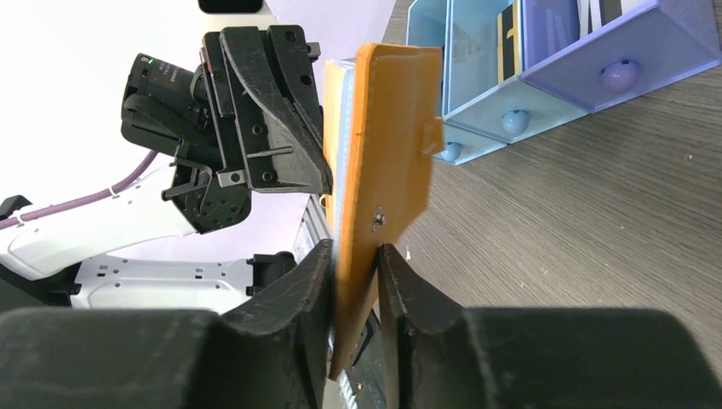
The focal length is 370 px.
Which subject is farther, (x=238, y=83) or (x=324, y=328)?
(x=238, y=83)

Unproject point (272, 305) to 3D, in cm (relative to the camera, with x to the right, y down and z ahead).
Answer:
(-2.0, 2.2, 8.1)

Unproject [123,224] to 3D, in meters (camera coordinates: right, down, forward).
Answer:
(-0.230, 0.018, 0.350)

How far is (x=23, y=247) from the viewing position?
0.344m

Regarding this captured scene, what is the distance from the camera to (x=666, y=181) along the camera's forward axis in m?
0.215

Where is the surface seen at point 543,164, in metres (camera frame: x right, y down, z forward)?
(0.145, -0.033, 0.294)

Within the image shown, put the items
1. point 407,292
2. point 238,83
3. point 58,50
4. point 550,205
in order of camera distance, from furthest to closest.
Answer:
point 58,50 → point 550,205 → point 238,83 → point 407,292

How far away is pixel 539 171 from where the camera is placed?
0.972ft

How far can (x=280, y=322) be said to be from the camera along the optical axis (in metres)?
0.069

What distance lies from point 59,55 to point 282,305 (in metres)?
0.702

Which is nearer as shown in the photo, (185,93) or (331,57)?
(185,93)

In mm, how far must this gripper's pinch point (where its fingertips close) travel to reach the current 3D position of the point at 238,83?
137

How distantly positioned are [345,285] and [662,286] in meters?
0.199

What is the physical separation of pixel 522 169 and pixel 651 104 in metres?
0.100

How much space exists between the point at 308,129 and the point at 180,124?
15.4 cm

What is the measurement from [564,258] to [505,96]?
123 mm

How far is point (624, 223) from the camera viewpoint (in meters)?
0.232

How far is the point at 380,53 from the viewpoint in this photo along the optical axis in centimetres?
10.5

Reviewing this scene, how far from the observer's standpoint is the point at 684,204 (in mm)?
205

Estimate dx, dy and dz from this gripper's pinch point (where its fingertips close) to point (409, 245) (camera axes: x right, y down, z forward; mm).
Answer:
(58, 31, 293)

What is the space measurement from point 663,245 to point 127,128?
1.260ft

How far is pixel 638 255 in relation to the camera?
0.725 ft

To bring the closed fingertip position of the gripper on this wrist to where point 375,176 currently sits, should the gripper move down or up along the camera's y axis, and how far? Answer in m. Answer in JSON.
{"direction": "up", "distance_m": 0.026}

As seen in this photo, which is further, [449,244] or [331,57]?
[331,57]

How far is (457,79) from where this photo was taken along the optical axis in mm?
307

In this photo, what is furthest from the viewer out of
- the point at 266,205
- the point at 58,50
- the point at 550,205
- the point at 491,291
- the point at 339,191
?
the point at 266,205

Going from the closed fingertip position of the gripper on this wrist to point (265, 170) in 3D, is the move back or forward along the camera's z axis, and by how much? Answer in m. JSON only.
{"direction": "forward", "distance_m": 0.077}
